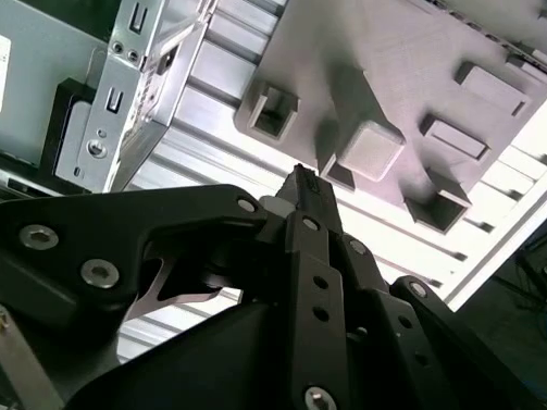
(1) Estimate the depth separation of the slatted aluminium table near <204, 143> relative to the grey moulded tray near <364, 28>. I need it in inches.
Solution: 2.3
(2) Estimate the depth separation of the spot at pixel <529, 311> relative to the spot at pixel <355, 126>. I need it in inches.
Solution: 50.3
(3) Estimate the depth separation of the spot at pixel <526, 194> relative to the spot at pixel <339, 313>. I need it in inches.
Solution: 12.2
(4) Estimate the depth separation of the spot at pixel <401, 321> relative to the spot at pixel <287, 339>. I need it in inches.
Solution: 0.9
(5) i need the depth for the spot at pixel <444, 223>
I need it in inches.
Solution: 14.6
